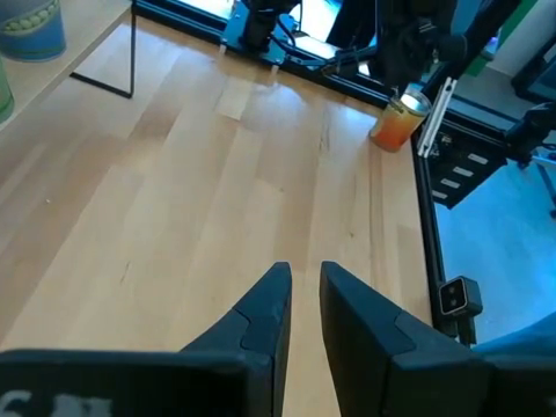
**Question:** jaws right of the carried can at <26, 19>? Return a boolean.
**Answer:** True

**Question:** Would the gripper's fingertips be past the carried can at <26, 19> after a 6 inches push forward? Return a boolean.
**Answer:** False

